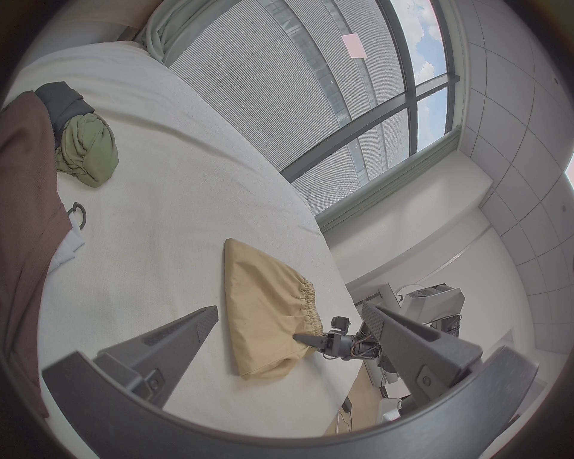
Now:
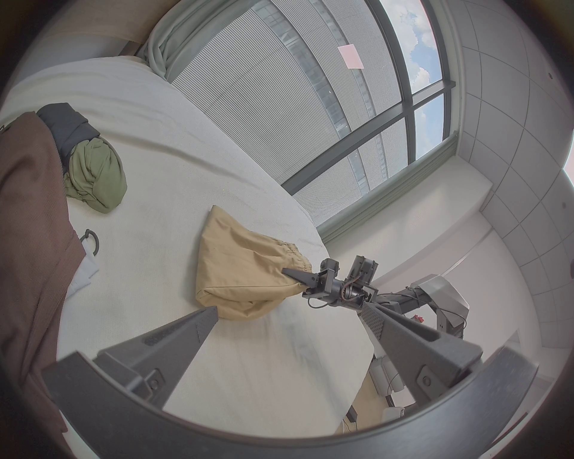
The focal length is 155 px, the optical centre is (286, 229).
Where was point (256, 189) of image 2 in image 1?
[253, 173]
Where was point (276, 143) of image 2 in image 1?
[274, 130]
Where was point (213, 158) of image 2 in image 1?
[210, 140]
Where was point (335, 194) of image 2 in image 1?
[334, 184]
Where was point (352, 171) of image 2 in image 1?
[351, 161]
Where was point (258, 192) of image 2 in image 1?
[256, 177]
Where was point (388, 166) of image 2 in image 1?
[388, 157]
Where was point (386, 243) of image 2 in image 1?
[384, 234]
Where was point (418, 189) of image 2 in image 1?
[417, 182]
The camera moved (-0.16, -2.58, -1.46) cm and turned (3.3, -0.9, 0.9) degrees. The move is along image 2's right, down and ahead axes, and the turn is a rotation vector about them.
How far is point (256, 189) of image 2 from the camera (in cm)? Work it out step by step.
In image 1: (253, 173)
Lens distortion: small
With the camera's turn undone = (253, 173) rotated by (-3.3, 0.9, -0.9) degrees = (255, 184)
Shift in y = 184 - 189 = -5 px, too small to triangulate
Estimated depth ≈ 73.5 cm
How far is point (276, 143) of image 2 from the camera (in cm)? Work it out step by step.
In image 1: (274, 130)
Lens distortion: too large to triangulate
Estimated depth ≈ 120.0 cm
